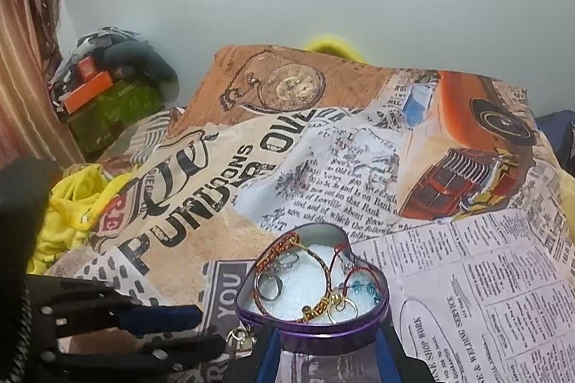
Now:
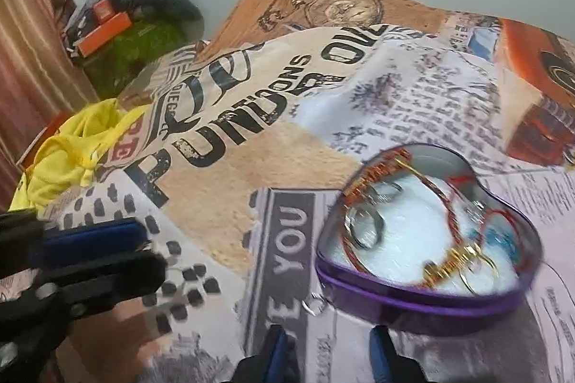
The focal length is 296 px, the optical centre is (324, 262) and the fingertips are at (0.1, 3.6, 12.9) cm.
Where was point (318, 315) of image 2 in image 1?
[243, 342]
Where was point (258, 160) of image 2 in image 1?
[209, 240]
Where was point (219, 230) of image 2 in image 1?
[183, 291]
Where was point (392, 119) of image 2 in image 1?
[307, 200]
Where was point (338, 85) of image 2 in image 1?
[269, 174]
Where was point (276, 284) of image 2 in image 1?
[218, 325]
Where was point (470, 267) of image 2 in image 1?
[336, 307]
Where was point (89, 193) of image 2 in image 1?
[94, 262]
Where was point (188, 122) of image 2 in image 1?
[161, 206]
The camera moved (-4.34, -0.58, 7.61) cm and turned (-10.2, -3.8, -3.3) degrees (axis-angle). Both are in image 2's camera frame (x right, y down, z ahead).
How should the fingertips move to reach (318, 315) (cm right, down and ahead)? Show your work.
Same point in image 1: (243, 342)
Lens distortion: too large to triangulate
Depth by eye ~ 13.4 cm
Right of the camera = (x - centre x) * depth / focal length = (318 - 324) * 13.4 / 296 = -0.3 cm
Down from the camera = (y - centre y) * depth / focal length = (315 - 262) * 13.4 / 296 = 2.4 cm
From the fingertips = (right, down, depth) - fingertips = (-0.3, 2.4, 13.4) - (0.1, 3.6, 12.9) = (-0.4, -1.2, 0.5) cm
Is that point where the fingertips would close? maybe
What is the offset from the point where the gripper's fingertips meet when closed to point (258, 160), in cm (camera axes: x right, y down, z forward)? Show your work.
Same point in image 1: (209, 240)
Lens distortion: too large to triangulate
Depth by eye ~ 17.8 cm
Right of the camera ~ -4.2 cm
Down from the camera ~ -6.6 cm
From the fingertips = (right, down, depth) - fingertips = (-4.2, -6.6, 17.8) - (0.1, 3.6, 12.9) = (-4.3, -10.2, 4.9) cm
Is that point where the fingertips would close? no
